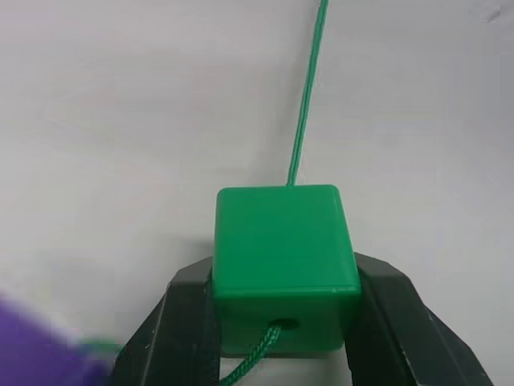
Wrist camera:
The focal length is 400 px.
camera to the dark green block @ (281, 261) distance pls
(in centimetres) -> 7.9
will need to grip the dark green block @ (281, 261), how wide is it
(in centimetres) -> 2.8
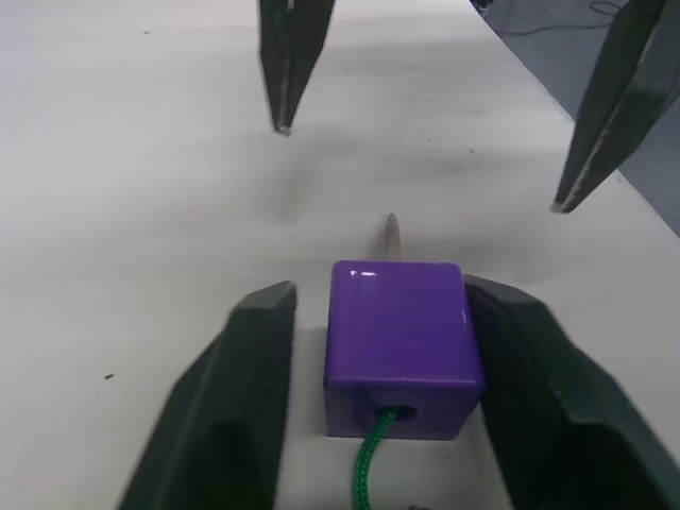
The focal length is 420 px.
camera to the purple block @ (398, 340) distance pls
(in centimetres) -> 7.9
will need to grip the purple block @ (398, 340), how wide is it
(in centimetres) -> 2.8
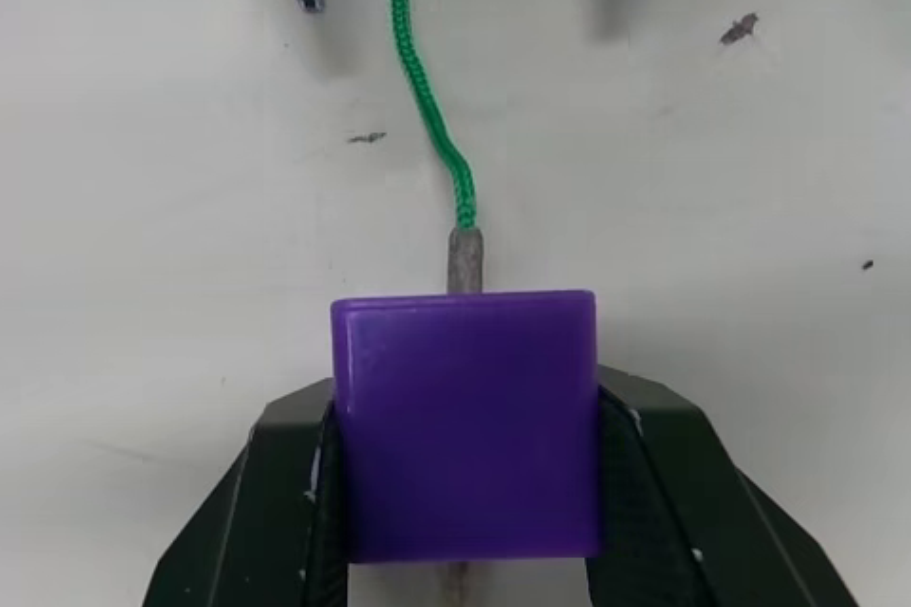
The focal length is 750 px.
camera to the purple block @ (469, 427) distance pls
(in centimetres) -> 7.9
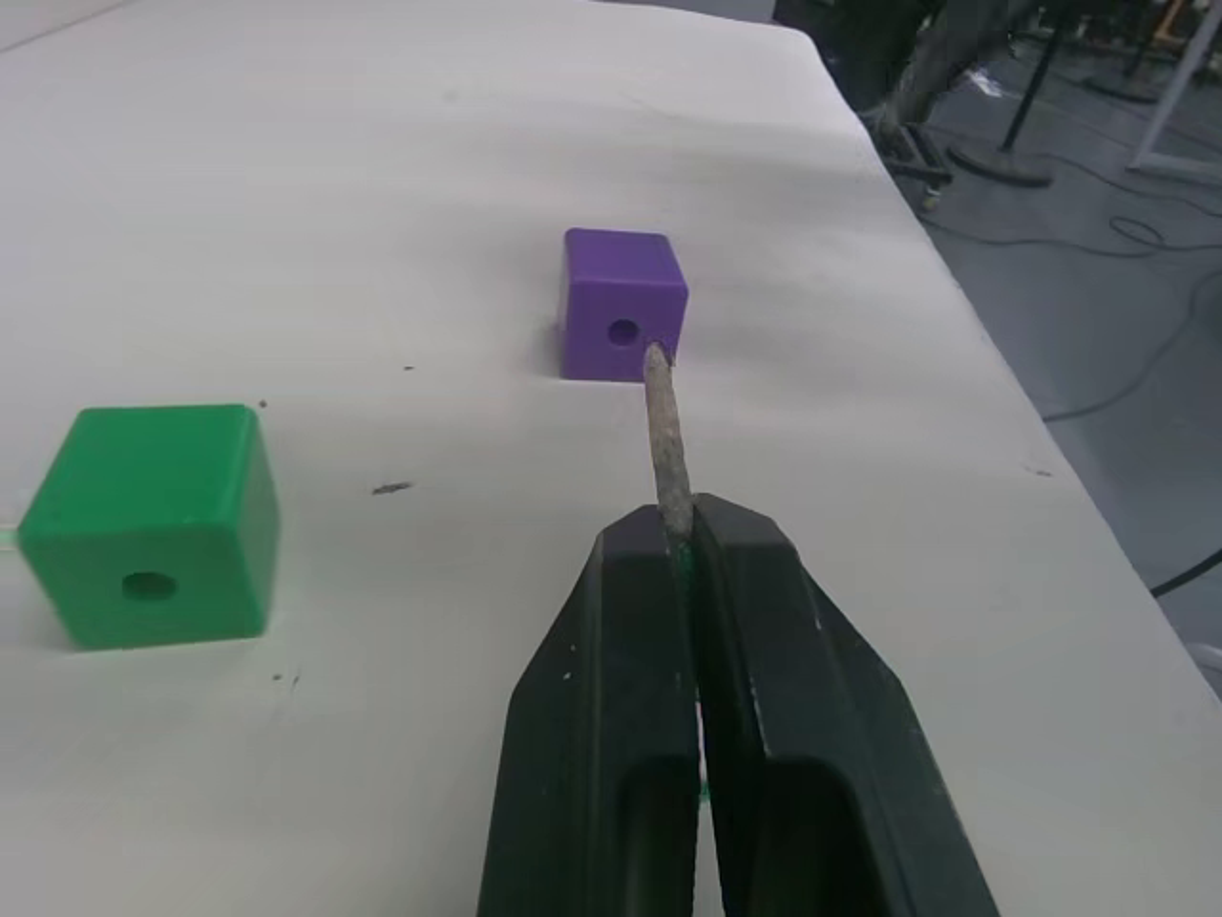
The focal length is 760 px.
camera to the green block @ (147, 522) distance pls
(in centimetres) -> 10.7
